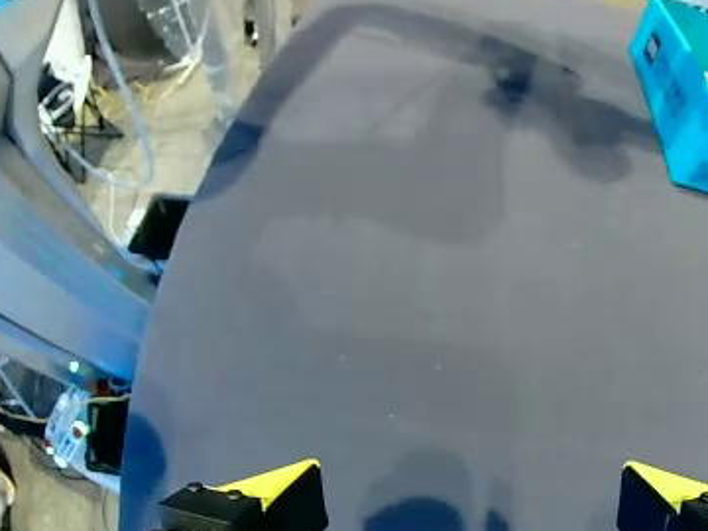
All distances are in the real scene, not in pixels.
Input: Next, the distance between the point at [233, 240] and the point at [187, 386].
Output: 17.6 cm
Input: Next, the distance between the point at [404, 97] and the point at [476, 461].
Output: 48.6 cm
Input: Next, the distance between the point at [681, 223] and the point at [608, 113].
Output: 21.0 cm
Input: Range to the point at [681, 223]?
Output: 39.9 cm
